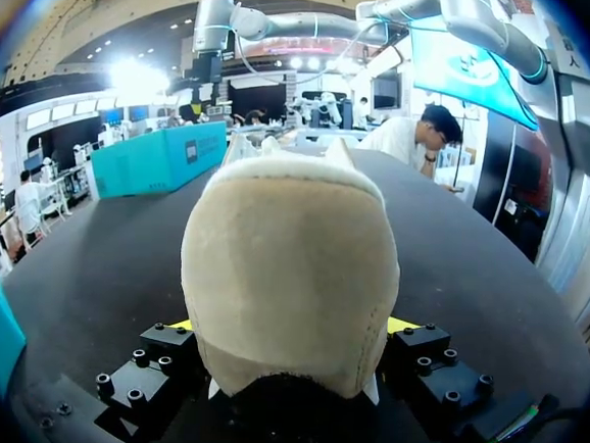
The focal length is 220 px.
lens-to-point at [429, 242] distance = 234 millimeters.
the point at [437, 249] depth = 220 millimeters.
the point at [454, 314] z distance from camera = 133 millimeters.
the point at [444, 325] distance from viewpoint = 126 millimeters.
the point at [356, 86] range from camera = 4962 millimeters.
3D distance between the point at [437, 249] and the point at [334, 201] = 241 millimeters.
